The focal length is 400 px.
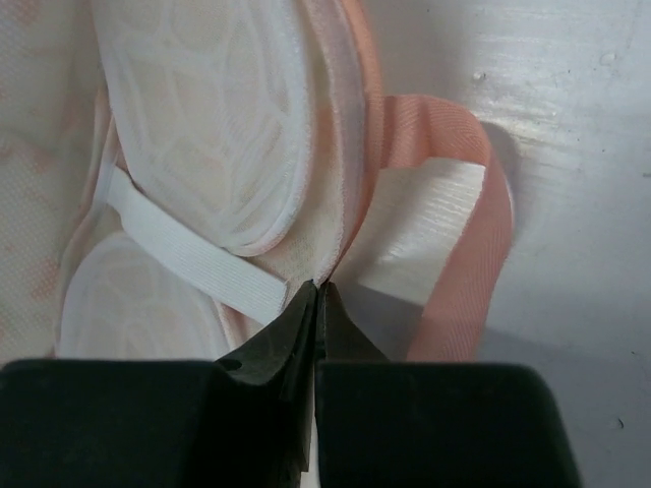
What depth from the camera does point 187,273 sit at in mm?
183

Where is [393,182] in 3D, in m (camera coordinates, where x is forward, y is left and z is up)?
(0.128, -0.019, 0.019)

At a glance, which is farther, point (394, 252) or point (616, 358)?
point (394, 252)

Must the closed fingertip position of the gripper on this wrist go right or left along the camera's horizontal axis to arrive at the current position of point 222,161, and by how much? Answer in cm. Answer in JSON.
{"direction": "left", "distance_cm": 4.1}

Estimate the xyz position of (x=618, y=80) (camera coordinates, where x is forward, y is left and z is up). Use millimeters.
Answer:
(94, -68, 38)

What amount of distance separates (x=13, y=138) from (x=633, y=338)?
266mm

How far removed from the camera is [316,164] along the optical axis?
0.135 m

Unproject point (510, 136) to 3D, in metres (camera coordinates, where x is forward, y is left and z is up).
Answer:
(0.108, -0.048, 0.029)

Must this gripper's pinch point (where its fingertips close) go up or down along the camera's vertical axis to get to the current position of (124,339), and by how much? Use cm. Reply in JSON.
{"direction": "down", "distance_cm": 3.5}

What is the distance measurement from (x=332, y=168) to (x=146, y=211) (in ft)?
0.371

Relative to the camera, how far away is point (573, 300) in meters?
0.105

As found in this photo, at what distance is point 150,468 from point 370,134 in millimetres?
113

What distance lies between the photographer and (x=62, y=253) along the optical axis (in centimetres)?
23.3

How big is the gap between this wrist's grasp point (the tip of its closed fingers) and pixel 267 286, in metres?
0.023

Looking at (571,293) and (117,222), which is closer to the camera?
(571,293)

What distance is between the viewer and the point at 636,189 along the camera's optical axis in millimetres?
95

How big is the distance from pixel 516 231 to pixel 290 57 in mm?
89

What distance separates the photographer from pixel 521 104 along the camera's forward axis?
0.347ft

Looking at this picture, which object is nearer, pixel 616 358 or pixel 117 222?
pixel 616 358

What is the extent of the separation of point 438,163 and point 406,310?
4.7cm

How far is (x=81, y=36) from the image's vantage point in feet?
0.640

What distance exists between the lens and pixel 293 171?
140mm

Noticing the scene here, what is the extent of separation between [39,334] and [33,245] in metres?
0.063

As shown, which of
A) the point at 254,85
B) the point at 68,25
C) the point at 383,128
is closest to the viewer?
the point at 383,128

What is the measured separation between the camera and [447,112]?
0.367 ft

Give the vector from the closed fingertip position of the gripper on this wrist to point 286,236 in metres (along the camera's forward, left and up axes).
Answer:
(0.002, 0.013, 0.021)

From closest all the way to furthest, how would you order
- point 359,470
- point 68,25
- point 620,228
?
point 359,470
point 620,228
point 68,25
